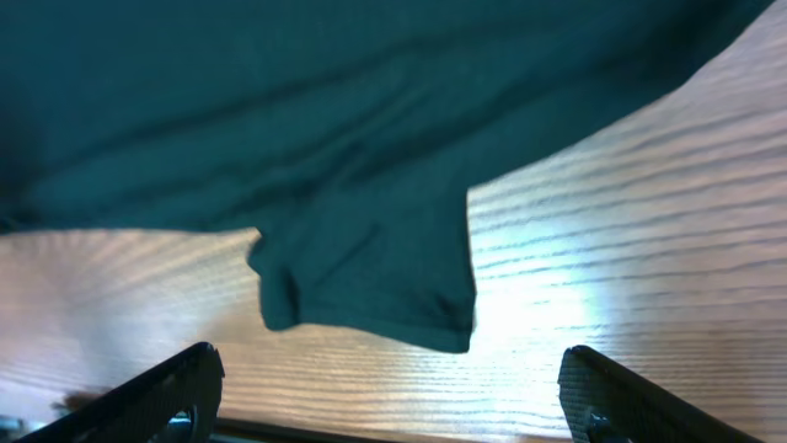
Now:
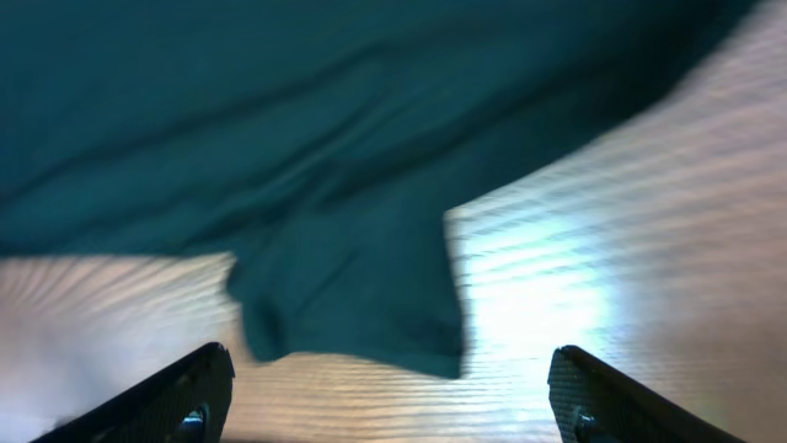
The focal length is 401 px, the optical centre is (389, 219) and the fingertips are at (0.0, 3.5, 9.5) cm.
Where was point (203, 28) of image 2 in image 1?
[249, 27]
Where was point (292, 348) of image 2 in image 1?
[303, 319]
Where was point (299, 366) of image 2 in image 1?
[307, 337]
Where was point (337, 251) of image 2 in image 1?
[357, 227]
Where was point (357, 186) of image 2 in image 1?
[382, 167]
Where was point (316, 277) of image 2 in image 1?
[335, 251]
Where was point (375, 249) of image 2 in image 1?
[394, 225]
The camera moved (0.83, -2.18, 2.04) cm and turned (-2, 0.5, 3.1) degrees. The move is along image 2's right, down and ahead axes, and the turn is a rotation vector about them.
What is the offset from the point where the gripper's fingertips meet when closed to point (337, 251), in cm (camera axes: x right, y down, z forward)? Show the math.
Match in image 1: (357, 227)
Lens distortion: small
Corrected for the turn = (357, 227) rotated by (2, -0.5, -3.1) degrees = (354, 215)
Disparity in y = 215 - 251 = -36 px
Pixels from centre = 215 - 219 = -4 px
Depth = (focal length · move down - pixels from centre · move ahead) / disparity = (401 · (-2.18) - (-4) · 2.04) / (-36) = (-874.18 - (-8.16)) / (-36) = -866.02 / (-36) = 24.1 cm
Right of the camera = (x - centre x) · depth / focal length = (337 - 389) · 24.1 / 401 = -3.1 cm
Down from the camera = (y - centre y) · depth / focal length = (251 - 219) · 24.1 / 401 = 1.9 cm
Offset = (right, down, depth) - fingertips = (-3.1, 1.9, 24.1) - (0.0, 3.5, 9.5) = (-3.1, -1.6, 14.6) cm
Would the fingertips close on that exact spot? no
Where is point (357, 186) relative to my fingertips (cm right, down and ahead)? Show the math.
Match in image 1: (382, 167)
Lens distortion: small
Corrected for the turn = (382, 167) rotated by (2, -0.5, -3.1) degrees = (375, 153)
Disparity in y = 153 - 186 = -33 px
Pixels from centre = 153 - 219 = -66 px
Depth = (focal length · move down - pixels from centre · move ahead) / disparity = (401 · (-2.18) - (-66) · 2.04) / (-33) = (-874.18 - (-134.64)) / (-33) = -739.54 / (-33) = 22.4 cm
Right of the camera = (x - centre x) · depth / focal length = (357 - 389) · 22.4 / 401 = -1.8 cm
Down from the camera = (y - centre y) · depth / focal length = (186 - 219) · 22.4 / 401 = -1.8 cm
Offset = (right, down, depth) - fingertips = (-1.8, -1.8, 22.4) - (0.0, 3.5, 9.5) = (-1.8, -5.3, 12.9) cm
Would the fingertips close on that exact spot? no
